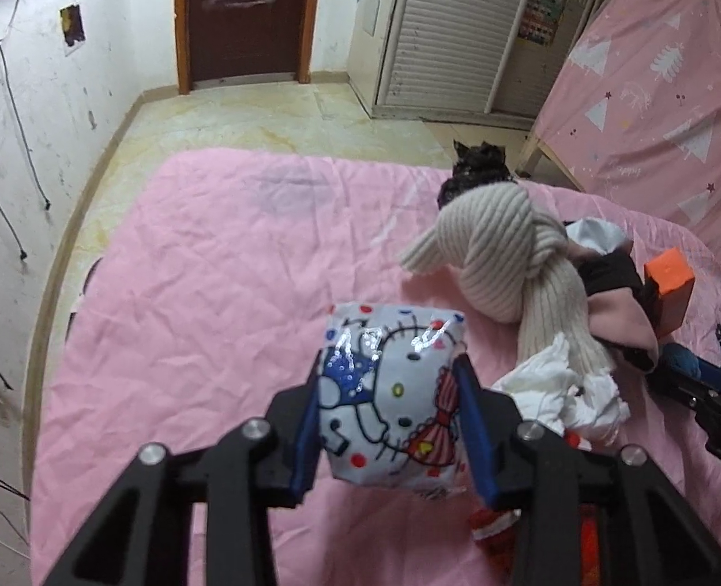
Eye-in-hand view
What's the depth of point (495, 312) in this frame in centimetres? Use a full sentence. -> From the lens, point (495, 312) is about 16.9 cm away.
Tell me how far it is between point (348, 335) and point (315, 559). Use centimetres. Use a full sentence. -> Point (348, 335) and point (315, 559) sit about 9.0 cm from each other.
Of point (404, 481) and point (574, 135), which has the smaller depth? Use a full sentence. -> From the camera's viewpoint, the closer of point (404, 481) and point (574, 135) is point (404, 481).
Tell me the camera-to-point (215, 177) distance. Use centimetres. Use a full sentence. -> The estimated depth of point (215, 177) from the camera is 22.5 cm.
